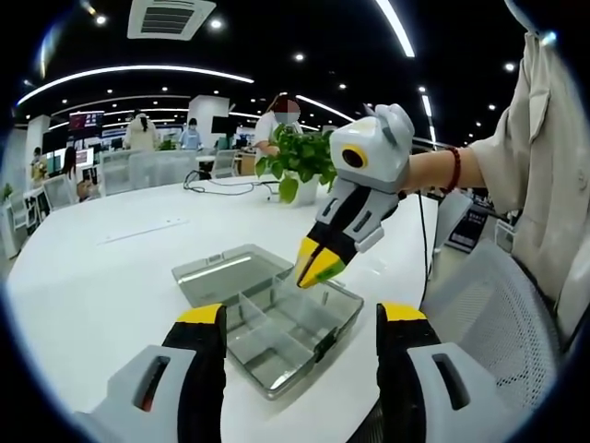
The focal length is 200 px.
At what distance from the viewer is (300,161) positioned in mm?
672

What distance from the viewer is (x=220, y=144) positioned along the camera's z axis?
3637 mm

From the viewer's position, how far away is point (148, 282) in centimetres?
24.2

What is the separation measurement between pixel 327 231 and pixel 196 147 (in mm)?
4107

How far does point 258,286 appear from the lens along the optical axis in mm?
239

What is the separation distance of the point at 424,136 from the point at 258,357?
20.933 ft

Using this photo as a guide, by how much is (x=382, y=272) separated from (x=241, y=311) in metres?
0.284

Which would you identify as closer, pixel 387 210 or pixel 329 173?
pixel 387 210

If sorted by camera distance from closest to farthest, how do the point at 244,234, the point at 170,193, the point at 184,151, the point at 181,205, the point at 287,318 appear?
the point at 287,318, the point at 244,234, the point at 181,205, the point at 170,193, the point at 184,151

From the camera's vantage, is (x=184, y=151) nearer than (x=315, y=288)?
No

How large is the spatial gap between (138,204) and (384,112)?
0.839 meters

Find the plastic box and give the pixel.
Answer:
(277,382)

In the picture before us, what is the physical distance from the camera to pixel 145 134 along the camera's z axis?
1515mm

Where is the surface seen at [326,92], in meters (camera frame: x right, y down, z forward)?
(0.730, -3.443, 4.389)

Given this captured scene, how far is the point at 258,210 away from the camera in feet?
2.123

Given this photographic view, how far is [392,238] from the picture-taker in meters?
0.537

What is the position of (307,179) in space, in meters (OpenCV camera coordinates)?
(0.028, -0.151, 0.703)

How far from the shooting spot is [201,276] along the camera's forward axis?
258 mm
